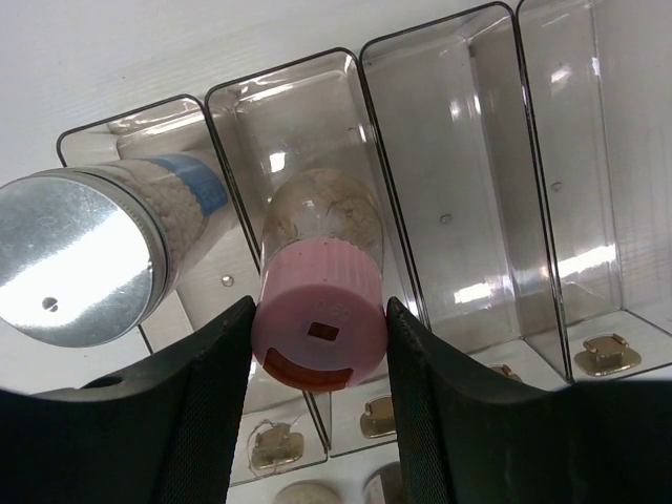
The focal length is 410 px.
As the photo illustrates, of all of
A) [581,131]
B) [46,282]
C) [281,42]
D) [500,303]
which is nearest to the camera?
[46,282]

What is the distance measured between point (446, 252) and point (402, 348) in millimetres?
208

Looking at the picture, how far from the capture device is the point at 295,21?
24.6 centimetres

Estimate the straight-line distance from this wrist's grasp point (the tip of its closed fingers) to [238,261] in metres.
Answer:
0.152

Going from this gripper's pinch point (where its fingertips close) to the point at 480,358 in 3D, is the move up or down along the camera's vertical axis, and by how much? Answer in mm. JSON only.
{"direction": "down", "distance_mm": 60}

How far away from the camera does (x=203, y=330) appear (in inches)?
4.31

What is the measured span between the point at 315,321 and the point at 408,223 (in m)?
0.168

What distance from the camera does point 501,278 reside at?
30.1 centimetres

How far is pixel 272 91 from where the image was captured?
257mm

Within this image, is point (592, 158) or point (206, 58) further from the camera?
point (592, 158)

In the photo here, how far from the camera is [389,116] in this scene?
264 millimetres

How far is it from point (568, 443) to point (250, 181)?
0.259 meters

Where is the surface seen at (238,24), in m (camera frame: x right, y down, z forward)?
(-0.058, -0.139, 0.245)

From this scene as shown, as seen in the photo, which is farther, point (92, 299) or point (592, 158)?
point (592, 158)

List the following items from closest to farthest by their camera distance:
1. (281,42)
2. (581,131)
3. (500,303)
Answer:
(281,42) → (581,131) → (500,303)

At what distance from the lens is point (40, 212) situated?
0.123 m

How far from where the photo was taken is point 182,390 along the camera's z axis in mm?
77

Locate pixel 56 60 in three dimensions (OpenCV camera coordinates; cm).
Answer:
(-16.9, -11.8, 24.6)

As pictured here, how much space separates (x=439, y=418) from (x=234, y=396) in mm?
69

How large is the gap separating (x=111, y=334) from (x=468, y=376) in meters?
0.115

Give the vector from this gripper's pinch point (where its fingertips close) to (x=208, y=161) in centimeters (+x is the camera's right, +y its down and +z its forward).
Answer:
(-6.6, -7.0, 8.2)

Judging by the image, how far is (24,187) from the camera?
121 mm

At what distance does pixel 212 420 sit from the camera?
93 mm

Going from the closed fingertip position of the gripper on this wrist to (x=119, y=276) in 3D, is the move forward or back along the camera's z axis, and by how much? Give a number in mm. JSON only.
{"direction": "back", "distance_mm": 19}

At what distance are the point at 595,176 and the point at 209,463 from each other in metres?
0.300

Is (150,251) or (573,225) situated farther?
(573,225)

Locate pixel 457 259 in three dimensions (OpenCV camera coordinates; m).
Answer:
(0.087, 0.003, 0.295)
